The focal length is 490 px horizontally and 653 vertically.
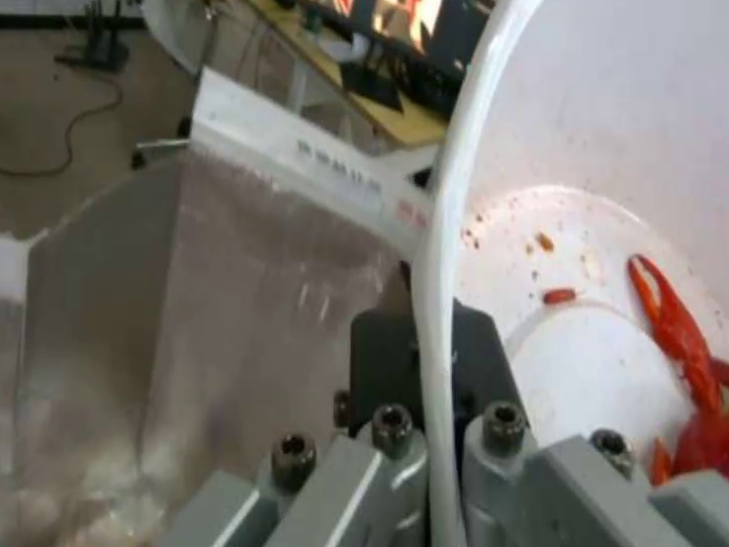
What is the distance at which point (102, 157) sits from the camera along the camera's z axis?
2.091 metres

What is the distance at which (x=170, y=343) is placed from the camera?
0.361m

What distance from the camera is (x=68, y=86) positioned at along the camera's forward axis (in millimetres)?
2317

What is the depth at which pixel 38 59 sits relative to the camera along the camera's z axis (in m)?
2.355

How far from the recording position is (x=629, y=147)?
0.697ft

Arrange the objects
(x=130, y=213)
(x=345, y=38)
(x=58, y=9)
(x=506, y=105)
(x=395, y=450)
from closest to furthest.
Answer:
(x=395, y=450)
(x=506, y=105)
(x=130, y=213)
(x=345, y=38)
(x=58, y=9)

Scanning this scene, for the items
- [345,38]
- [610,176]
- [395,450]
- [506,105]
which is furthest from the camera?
[345,38]

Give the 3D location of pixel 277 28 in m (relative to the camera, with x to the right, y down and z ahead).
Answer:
(-0.258, -0.547, 1.492)

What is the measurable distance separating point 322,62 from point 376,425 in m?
1.404

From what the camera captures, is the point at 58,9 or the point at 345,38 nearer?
the point at 345,38

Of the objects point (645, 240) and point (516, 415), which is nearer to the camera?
point (516, 415)

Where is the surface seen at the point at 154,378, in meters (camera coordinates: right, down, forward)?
(-0.159, 0.060, 0.371)

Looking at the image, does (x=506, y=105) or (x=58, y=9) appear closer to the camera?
(x=506, y=105)

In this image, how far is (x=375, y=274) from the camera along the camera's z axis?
0.325 m

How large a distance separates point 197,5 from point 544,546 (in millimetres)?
1913

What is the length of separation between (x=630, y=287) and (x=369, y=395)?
0.156 m

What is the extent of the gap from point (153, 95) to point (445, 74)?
1.758 m

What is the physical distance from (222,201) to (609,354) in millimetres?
234

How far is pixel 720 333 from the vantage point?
0.221 m

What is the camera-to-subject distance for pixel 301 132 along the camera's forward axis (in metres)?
0.304

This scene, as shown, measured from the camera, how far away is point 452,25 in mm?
1339

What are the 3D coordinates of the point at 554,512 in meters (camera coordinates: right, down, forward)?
(0.032, 0.030, 0.081)

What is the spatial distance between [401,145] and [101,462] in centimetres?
101.6
